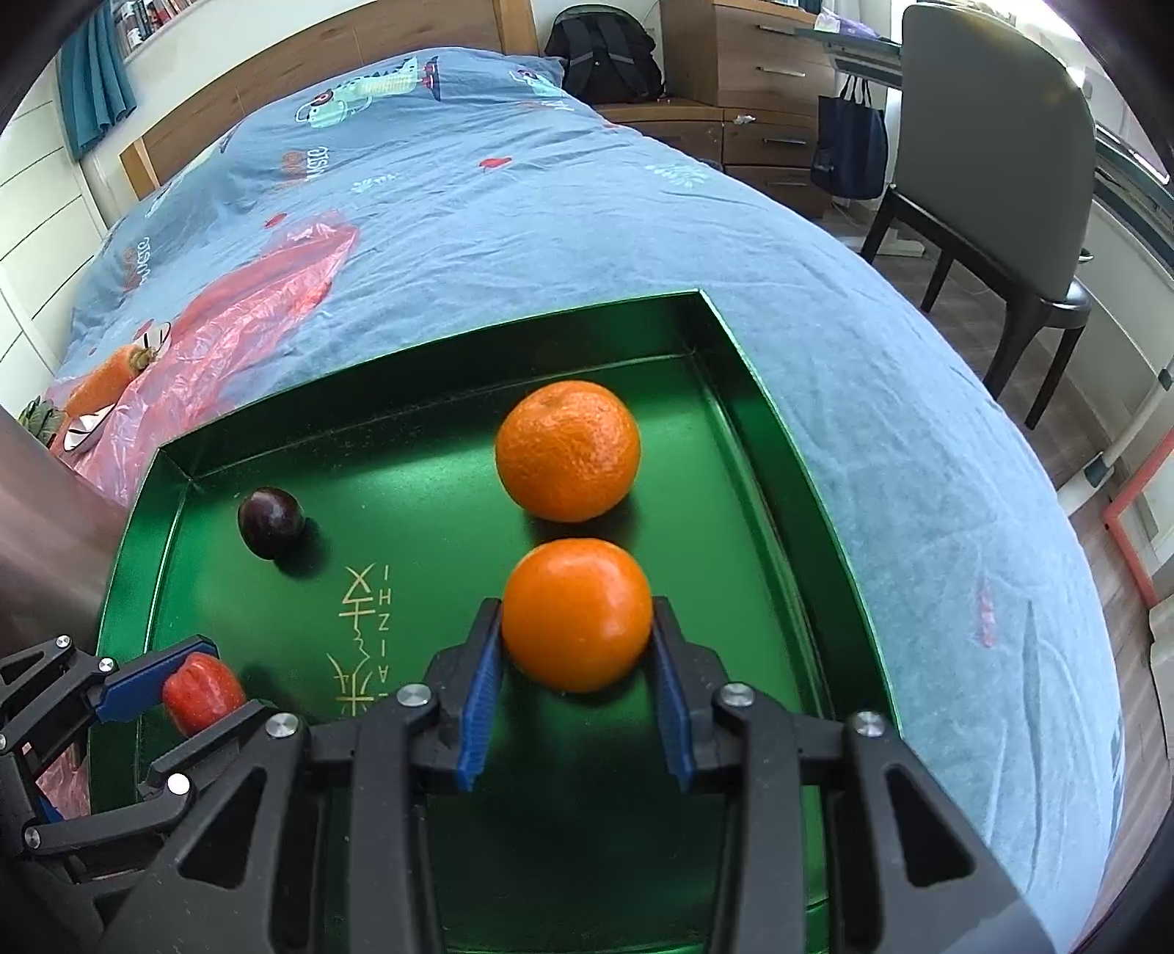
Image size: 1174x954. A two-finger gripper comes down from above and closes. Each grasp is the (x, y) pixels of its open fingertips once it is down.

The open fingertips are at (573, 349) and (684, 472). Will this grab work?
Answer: No

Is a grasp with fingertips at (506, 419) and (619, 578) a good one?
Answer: Yes

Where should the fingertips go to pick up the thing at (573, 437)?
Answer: [[475, 503], [670, 454]]

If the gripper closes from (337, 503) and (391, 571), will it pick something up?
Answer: No

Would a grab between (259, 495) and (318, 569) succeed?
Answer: Yes

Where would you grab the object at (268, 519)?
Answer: [[241, 579], [327, 484]]

